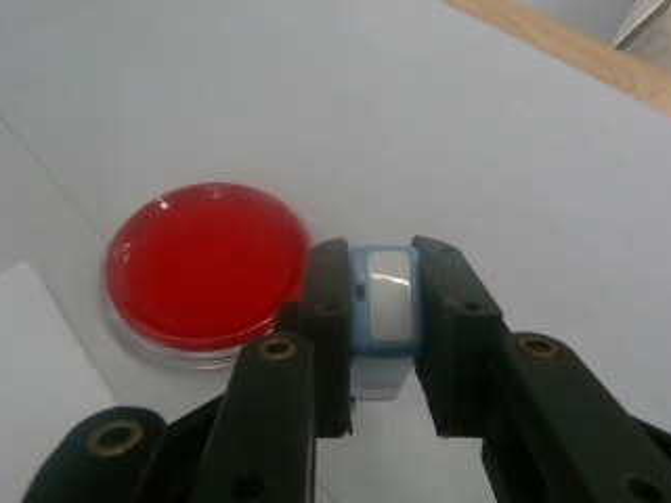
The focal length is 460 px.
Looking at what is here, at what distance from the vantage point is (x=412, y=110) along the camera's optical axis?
0.862 feet

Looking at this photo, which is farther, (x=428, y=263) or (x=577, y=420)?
(x=428, y=263)

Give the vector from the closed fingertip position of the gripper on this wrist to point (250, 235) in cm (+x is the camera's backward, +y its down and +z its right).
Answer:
(-7.1, -1.3, -4.4)

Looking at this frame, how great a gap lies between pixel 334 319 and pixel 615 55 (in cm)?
39.8

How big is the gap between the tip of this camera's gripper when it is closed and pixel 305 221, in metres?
0.100

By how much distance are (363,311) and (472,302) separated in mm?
22

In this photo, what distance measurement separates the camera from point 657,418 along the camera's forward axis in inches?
6.53

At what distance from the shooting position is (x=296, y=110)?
254 millimetres

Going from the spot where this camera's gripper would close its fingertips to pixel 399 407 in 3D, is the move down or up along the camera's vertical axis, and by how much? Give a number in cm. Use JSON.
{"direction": "down", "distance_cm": 4.9}

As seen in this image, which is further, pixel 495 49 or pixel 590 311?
pixel 495 49

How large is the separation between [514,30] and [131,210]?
330mm

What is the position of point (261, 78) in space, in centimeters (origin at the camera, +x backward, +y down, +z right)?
(-26.9, -10.2, -4.4)

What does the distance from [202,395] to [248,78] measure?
18.7 centimetres

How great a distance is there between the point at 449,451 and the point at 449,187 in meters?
0.126

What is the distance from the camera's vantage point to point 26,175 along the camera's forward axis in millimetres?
210

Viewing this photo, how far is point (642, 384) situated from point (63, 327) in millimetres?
219

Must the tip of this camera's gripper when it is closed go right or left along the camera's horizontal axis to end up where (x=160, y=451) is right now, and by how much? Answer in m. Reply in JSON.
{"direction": "left", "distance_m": 0.031}

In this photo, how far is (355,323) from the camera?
0.289 ft

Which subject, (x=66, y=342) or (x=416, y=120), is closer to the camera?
(x=66, y=342)

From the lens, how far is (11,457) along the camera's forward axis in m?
0.141

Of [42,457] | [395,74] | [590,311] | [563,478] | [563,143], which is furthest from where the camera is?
[395,74]

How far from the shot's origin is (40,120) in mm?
232

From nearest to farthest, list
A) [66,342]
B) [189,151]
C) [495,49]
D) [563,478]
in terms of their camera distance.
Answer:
[563,478]
[66,342]
[189,151]
[495,49]

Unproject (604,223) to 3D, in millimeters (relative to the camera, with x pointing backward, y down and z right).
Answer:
(-222, -14, 133)

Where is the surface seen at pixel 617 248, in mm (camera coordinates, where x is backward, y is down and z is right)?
(-213, -2, 133)

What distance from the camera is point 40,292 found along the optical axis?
0.573 feet

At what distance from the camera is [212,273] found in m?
0.172
